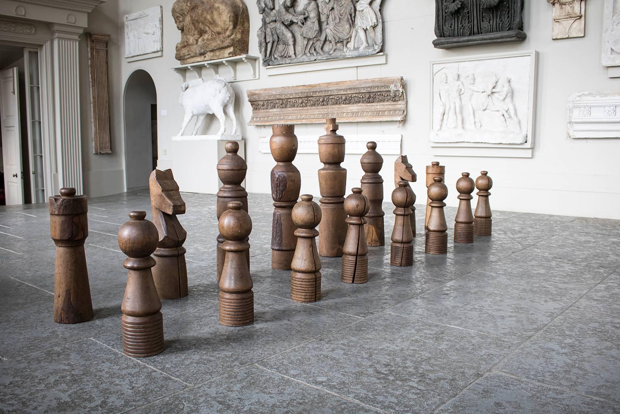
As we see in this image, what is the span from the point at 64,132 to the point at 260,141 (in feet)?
12.0

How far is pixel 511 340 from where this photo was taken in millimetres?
1849

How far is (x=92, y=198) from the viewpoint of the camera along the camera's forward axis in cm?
881

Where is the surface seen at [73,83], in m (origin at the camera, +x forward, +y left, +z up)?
(9.41, 4.22, 2.20)

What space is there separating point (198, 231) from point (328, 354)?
9.45ft

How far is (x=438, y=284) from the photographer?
103 inches

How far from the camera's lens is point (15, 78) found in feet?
29.6

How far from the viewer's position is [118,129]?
10.7 metres

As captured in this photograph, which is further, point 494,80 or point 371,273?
point 494,80

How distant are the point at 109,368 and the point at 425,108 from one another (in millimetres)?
5937

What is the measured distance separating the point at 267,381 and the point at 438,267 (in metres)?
1.68

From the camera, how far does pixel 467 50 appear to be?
6.42 m

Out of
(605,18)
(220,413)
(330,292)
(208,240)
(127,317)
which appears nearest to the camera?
(220,413)

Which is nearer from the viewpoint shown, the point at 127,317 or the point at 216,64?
the point at 127,317

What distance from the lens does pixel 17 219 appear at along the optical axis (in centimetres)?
531

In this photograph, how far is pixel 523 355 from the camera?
1.71 metres

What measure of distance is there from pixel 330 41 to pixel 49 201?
6.16 m

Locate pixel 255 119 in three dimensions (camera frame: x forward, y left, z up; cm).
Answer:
(860, 89, 142)

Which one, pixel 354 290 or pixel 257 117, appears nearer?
pixel 354 290

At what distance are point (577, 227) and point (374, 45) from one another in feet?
12.2

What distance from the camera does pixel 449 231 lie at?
428 cm

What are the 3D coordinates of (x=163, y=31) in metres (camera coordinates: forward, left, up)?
(9.84, 2.73, 3.27)

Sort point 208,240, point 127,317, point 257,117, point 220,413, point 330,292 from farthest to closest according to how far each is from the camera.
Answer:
point 257,117 → point 208,240 → point 330,292 → point 127,317 → point 220,413
